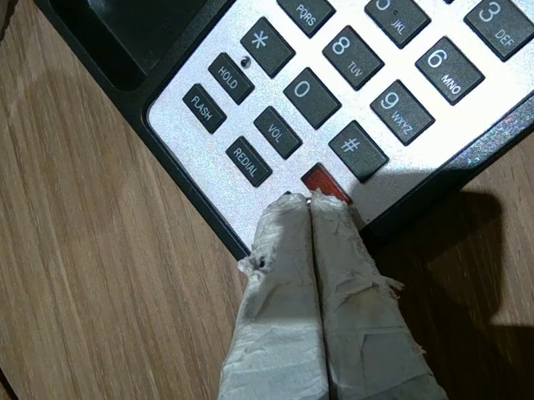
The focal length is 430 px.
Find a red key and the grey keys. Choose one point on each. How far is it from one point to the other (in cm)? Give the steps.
Red key: at (326, 183), depth ≈ 12.6 cm
Grey keys: at (356, 59), depth ≈ 11.8 cm
Offset across the image ≈ 3.4 cm
Depth offset = 12.6 − 11.8 = 0.8 cm
Total distance = √(offset across the image² + depth offset²) = √(3.4² + 0.8²) = 3.5 cm
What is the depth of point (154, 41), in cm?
15.4
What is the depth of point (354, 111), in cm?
12.1
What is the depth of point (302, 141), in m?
0.127
